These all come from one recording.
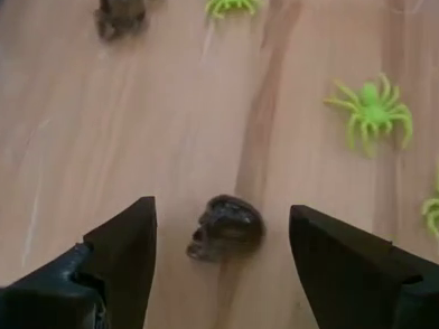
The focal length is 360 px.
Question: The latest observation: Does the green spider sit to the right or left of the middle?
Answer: Right.

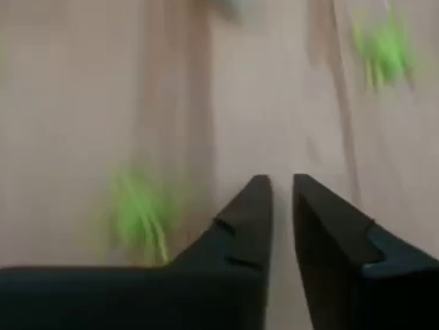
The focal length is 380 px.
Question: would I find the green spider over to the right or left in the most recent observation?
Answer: Left.

